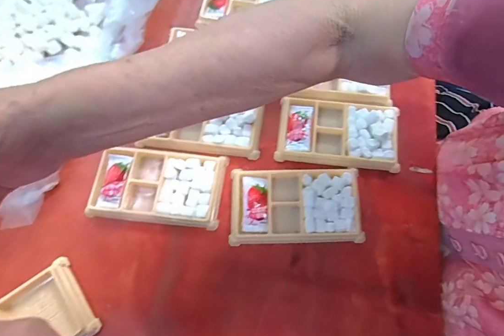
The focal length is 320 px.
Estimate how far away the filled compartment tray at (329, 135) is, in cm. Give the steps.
Edges: (279, 128), (398, 139)
True size ≈ 13.6 cm
Size in the image = √((398 - 279)² + (139 - 128)²) = 120 px
Depth = focal length · true size / size in the image = 320 · 13.6 / 120 = 36.3 cm
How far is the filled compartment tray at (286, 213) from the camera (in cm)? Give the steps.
Edges: (230, 207), (360, 207)
True size ≈ 13.7 cm
Size in the image = 360 - 230 = 130 px
Depth = focal length · true size / size in the image = 320 · 13.7 / 130 = 33.7 cm
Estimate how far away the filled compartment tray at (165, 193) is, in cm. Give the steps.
Edges: (93, 183), (221, 197)
True size ≈ 13.8 cm
Size in the image = √((221 - 93)² + (197 - 183)²) = 129 px
Depth = focal length · true size / size in the image = 320 · 13.8 / 129 = 34.2 cm
